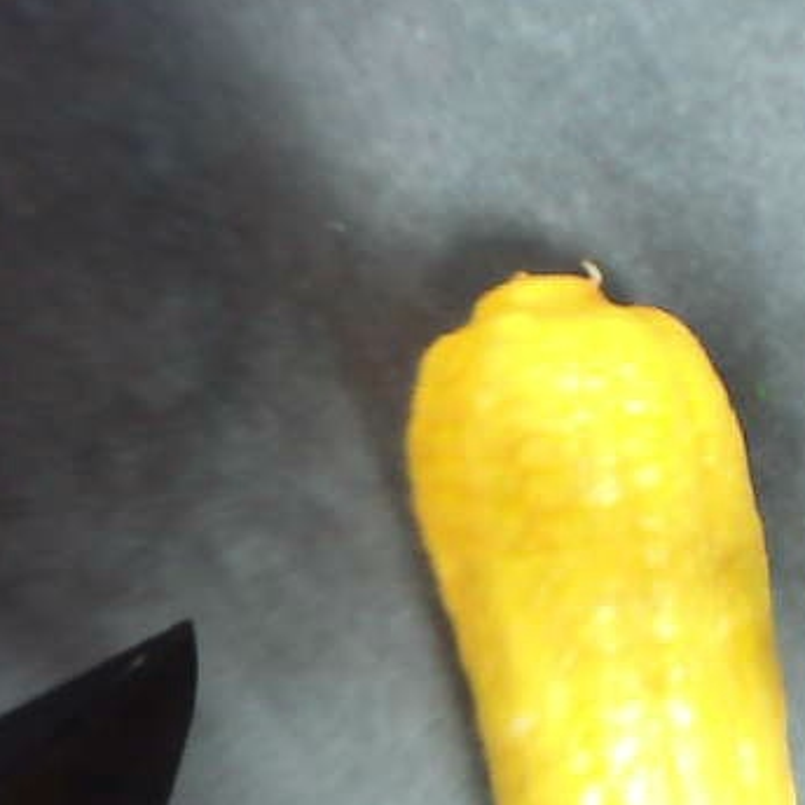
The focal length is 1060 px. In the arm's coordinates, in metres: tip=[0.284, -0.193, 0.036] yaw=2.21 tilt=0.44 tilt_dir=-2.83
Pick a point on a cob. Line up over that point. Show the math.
Cob: pixel (609, 649)
Where the gripper would land: (557, 654)
Error right in the picture ≈ 0.005 m
Error up in the picture ≈ 0.002 m
Picture right, in the arm's axes = (cos(yaw), sin(yaw)) = (cos(2.21), sin(2.21)) = (-0.597, 0.803)
Picture up, in the arm's axes = (-sin(yaw), cos(yaw)) = (-0.803, -0.597)
Move = error right * picture right + error up * picture up = 0.005 * (-0.597, 0.803) + 0.002 * (-0.803, -0.597) = (-0.005, 0.003) m
Target = tip + move = (0.284, -0.193) + (-0.005, 0.003) = (0.279, -0.190) m
Length of the move = sqrt((-0.005)^2 + 0.003^2) = 0.006 m
Lined up to begin with (within 0.02 m)? 0.006 < 0.02, so yes
